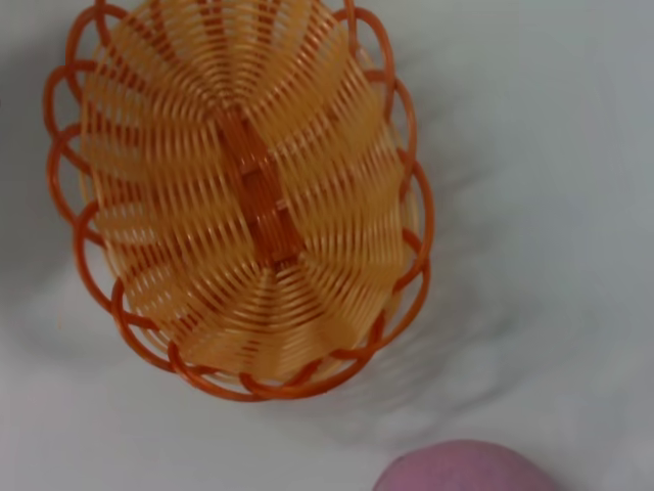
the spot at x=541, y=382 distance to camera = 8.5 inches
estimated depth of the spot at x=131, y=296 = 8.3 inches
the spot at x=286, y=432 range from camera = 8.7 inches
